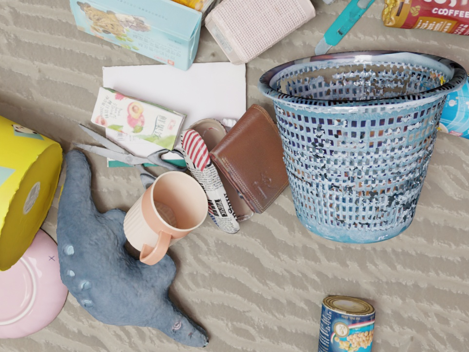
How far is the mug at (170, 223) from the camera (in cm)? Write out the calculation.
Opposite edges: (130, 244), (198, 183)
Real size ≈ 12.4 cm
Size in pixels = √((198 − 130)² + (244 − 183)²) = 91 px
Focal length ≈ 450 px
Depth = focal length × real size ÷ size in pixels = 450 × 12.4 ÷ 91 = 61.3 cm
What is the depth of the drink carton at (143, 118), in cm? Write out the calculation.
Opposite edges: (94, 104), (179, 133)
Real size ≈ 12.6 cm
Size in pixels = √((179 − 94)² + (133 − 104)²) = 90 px
Depth = focal length × real size ÷ size in pixels = 450 × 12.6 ÷ 90 = 63.0 cm
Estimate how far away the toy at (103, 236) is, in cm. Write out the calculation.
Opposite edges: (65, 176), (207, 344)
Real size ≈ 32.1 cm
Size in pixels = √((207 − 65)² + (344 − 176)²) = 220 px
Depth = focal length × real size ÷ size in pixels = 450 × 32.1 ÷ 220 = 65.7 cm
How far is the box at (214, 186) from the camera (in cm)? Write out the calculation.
Opposite edges: (197, 121), (234, 233)
Real size ≈ 16.4 cm
Size in pixels = √((234 − 197)² + (233 − 121)²) = 118 px
Depth = focal length × real size ÷ size in pixels = 450 × 16.4 ÷ 118 = 62.5 cm
